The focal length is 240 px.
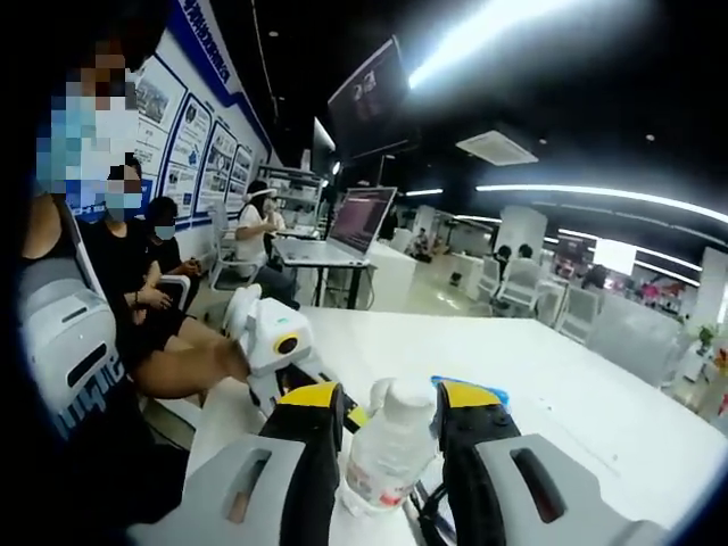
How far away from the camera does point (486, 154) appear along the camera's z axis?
3.001 metres

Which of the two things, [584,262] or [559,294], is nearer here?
[584,262]

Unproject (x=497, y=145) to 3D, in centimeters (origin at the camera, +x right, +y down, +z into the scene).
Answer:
(141.4, -172.5, 258.6)

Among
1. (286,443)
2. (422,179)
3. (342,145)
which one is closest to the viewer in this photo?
(286,443)

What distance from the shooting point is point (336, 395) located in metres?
0.093

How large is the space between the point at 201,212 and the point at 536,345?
3.051 meters

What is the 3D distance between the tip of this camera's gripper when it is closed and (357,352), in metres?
0.383

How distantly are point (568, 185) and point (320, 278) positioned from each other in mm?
4123

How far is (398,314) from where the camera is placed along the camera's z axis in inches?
29.66

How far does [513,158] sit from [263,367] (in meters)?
3.691

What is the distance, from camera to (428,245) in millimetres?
5340

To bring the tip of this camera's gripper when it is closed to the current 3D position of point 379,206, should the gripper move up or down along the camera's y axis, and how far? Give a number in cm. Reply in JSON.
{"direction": "up", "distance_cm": 27.5}

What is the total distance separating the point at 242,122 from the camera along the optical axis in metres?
2.337

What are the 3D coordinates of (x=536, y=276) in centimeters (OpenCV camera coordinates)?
(165.4, -0.7, 236.8)

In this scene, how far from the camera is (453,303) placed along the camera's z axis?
377.1 cm

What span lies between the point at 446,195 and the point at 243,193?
161.78 inches

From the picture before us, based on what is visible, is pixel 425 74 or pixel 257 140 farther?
pixel 257 140

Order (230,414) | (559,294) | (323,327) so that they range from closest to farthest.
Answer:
(230,414)
(323,327)
(559,294)

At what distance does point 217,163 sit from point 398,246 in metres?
2.461

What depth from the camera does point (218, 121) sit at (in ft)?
5.585

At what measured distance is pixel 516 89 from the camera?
1.570m

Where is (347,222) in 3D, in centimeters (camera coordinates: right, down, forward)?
(-15.2, -20.3, 86.7)

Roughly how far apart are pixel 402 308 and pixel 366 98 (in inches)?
71.32

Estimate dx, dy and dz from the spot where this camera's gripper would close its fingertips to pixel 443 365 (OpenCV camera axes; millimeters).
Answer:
(107, 138, 371)

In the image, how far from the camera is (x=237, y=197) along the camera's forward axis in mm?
3144

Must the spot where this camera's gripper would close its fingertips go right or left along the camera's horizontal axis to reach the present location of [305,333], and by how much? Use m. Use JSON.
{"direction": "left", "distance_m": 0.087}
